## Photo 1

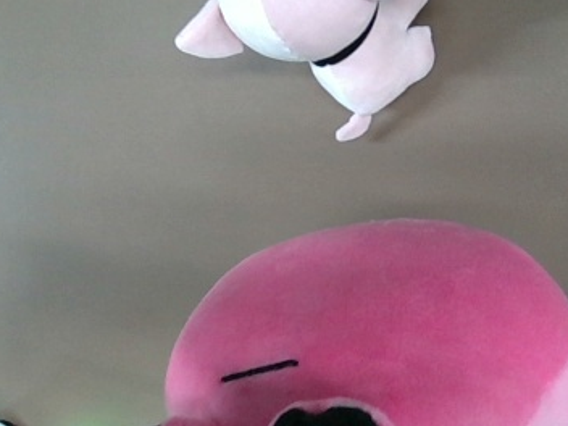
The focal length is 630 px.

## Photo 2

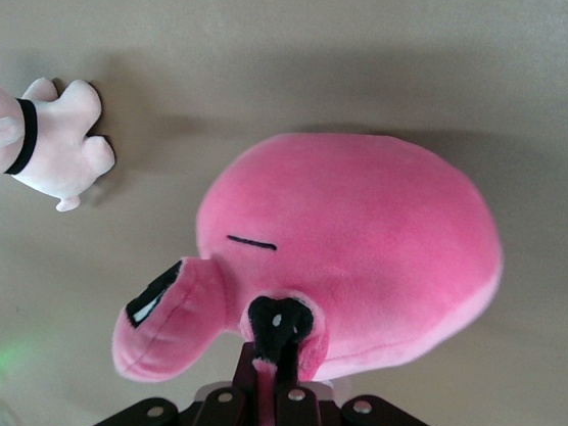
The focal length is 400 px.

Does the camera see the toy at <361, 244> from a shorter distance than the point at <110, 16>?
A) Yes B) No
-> A
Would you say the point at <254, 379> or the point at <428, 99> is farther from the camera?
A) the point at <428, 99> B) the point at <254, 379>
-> A
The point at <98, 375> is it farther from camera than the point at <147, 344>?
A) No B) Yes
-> B
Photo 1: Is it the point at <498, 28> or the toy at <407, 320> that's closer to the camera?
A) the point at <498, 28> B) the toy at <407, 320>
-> B
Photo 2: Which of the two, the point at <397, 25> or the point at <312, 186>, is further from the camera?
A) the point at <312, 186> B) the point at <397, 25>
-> B
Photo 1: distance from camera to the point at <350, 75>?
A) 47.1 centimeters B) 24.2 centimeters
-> A
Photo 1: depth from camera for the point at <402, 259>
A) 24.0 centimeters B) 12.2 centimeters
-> A
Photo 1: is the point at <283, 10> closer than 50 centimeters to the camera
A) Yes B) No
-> A
